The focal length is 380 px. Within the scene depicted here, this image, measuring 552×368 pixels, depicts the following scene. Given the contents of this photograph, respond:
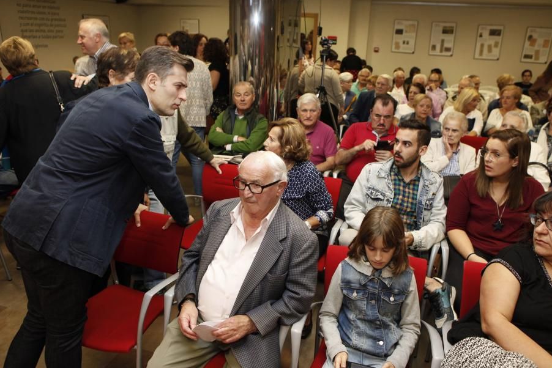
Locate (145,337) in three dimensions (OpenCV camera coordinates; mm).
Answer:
(-793, 936, 2365)

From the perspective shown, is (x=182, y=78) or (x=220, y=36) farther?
(x=220, y=36)

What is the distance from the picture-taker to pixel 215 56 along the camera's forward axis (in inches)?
181

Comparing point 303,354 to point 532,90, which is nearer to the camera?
point 303,354

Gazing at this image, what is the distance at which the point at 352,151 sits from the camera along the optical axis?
3.07 metres

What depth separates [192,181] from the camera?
508 cm

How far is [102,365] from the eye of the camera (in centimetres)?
217

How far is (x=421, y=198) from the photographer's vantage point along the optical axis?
2309 mm

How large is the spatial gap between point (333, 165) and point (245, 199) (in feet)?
5.71

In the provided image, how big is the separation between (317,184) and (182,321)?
113 cm

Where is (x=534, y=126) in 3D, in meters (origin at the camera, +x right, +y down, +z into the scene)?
(3.35, -0.74, 4.88)

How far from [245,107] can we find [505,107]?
308cm

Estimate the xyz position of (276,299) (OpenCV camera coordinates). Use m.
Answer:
(0.00, 0.51, 1.70)

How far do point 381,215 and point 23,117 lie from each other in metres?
2.35

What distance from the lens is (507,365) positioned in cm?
128

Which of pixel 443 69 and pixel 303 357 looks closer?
pixel 303 357

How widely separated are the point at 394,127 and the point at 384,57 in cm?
790

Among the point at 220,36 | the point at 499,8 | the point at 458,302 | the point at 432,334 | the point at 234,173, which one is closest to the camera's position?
the point at 432,334

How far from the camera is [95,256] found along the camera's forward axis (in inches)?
62.5

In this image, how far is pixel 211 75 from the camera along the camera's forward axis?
455 cm

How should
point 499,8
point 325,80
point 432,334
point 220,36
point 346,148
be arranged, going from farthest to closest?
point 220,36 > point 499,8 > point 325,80 > point 346,148 > point 432,334

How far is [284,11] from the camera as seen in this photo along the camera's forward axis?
3890 millimetres

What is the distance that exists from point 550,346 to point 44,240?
2.00 meters
